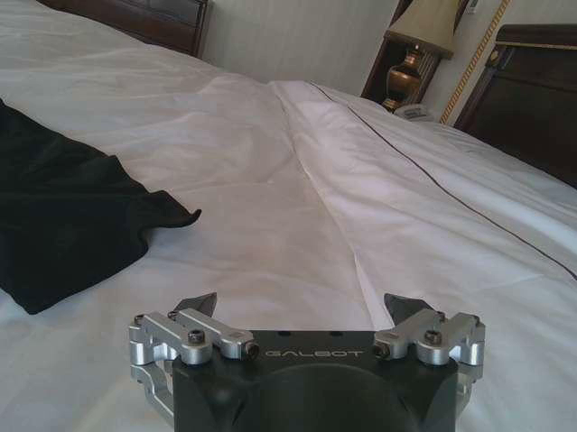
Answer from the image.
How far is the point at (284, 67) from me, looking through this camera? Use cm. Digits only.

332.5

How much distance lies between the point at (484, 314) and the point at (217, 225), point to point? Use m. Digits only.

0.252

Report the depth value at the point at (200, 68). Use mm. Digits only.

1223

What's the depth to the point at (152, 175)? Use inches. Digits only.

16.5

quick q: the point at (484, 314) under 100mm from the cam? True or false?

false

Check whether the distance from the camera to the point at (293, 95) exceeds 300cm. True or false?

false

